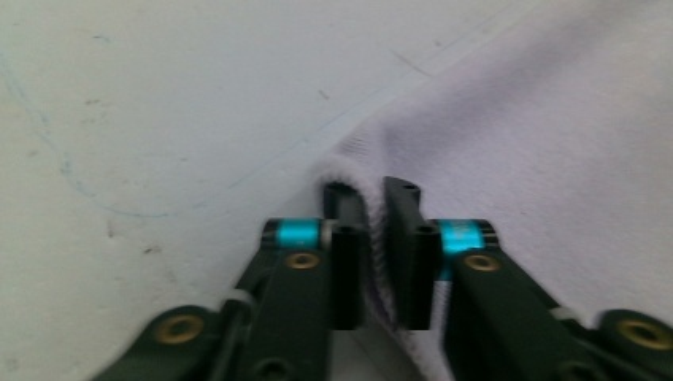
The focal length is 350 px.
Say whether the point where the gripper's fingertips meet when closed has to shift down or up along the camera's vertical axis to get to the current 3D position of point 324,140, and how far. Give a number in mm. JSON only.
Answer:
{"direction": "up", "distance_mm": 26}

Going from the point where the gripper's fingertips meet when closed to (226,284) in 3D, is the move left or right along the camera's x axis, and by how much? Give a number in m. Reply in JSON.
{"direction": "left", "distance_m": 0.042}

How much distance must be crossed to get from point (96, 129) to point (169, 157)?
0.030 meters

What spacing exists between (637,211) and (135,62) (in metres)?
0.201

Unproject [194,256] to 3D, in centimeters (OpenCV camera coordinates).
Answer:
(-4.4, 2.0, 10.5)

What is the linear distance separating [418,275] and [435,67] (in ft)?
0.352

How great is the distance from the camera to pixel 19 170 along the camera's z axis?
0.370 ft

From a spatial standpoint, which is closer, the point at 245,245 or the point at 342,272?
the point at 342,272

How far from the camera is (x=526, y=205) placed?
12.4 centimetres

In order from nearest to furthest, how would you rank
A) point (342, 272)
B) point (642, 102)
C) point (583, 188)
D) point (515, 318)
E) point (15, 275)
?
1. point (515, 318)
2. point (342, 272)
3. point (15, 275)
4. point (583, 188)
5. point (642, 102)

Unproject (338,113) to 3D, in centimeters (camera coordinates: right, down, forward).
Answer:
(0.1, -3.0, 13.5)

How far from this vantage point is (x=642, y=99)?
15.3cm

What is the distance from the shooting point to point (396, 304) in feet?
0.276

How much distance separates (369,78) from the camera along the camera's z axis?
0.145 meters

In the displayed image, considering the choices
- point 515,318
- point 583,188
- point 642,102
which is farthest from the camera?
point 642,102

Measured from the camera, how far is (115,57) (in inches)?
5.43

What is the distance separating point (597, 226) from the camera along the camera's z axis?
0.122 m

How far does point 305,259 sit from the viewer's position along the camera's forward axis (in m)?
0.071

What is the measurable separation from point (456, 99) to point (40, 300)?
0.157 metres

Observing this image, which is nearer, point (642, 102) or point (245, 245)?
point (245, 245)

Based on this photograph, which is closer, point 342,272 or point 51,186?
point 342,272

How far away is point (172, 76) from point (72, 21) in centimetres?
5.5

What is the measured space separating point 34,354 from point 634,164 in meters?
0.210

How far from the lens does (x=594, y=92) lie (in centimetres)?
15.2

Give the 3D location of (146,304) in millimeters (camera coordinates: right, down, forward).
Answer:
(-54, 32, 98)

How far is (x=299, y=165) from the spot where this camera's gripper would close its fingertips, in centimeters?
3.0

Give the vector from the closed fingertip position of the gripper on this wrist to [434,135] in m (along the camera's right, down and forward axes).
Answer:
(0.028, -0.029, 0.020)
